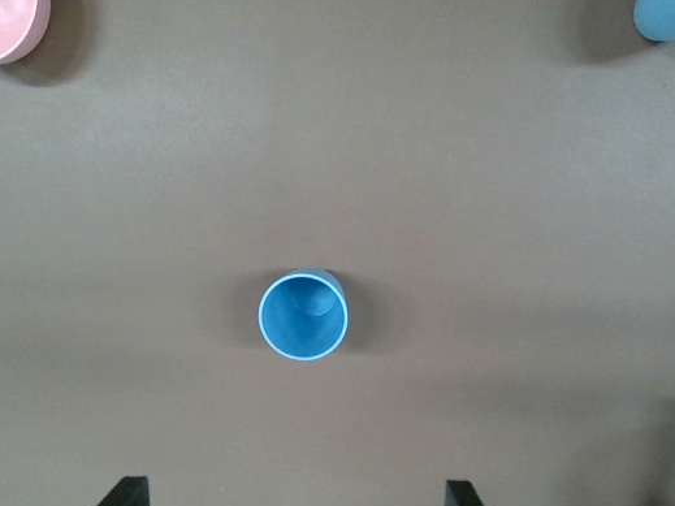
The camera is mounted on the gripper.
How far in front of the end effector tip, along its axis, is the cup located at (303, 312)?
Roughly 384 mm
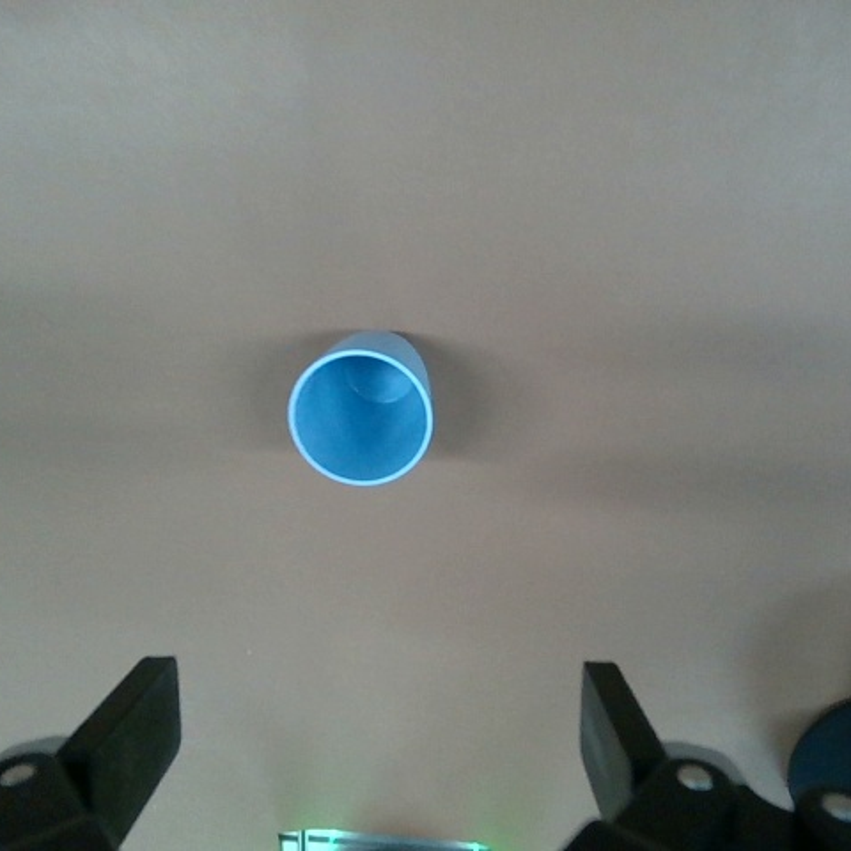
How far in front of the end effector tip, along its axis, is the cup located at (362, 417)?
Roughly 301 mm
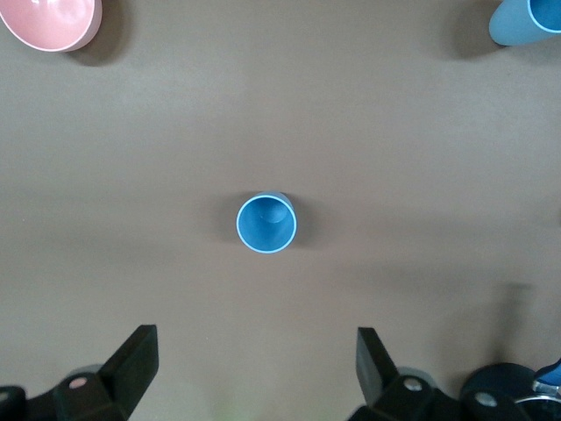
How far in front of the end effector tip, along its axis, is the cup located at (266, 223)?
Roughly 380 mm
